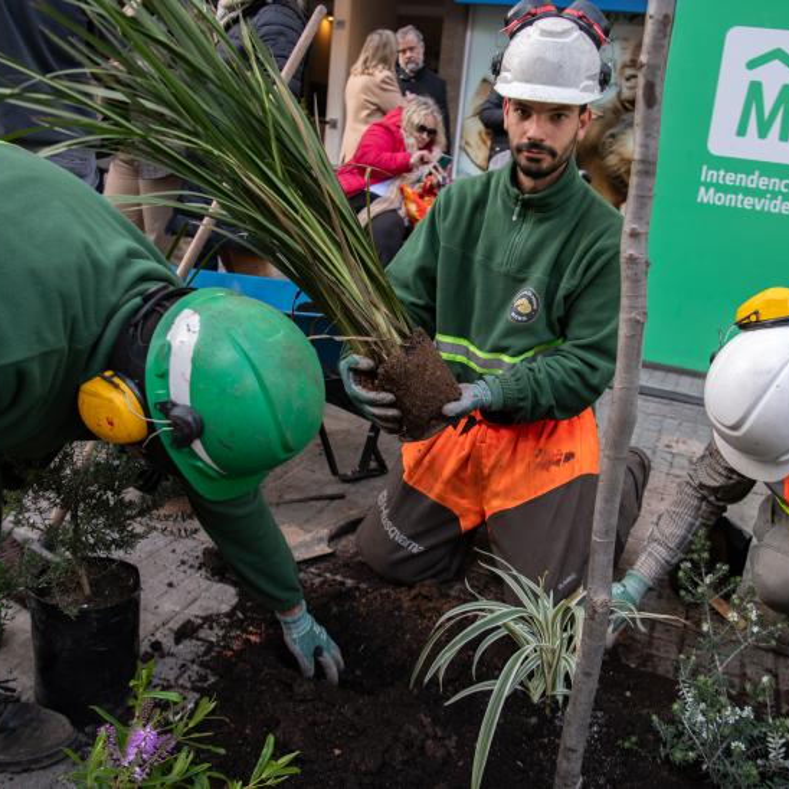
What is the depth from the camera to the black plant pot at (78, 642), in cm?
199.8
